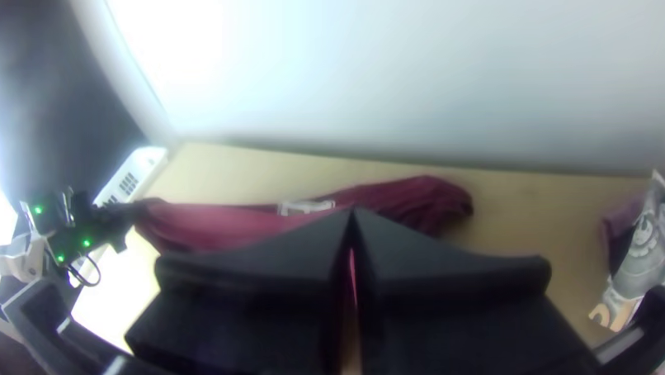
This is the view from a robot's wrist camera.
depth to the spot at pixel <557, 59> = 30.4 centimetres
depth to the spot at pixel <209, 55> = 64.2 centimetres
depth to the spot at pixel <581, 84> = 31.0 centimetres
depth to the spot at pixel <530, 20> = 28.3 centimetres
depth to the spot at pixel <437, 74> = 43.1 centimetres
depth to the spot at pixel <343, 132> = 65.5 centimetres
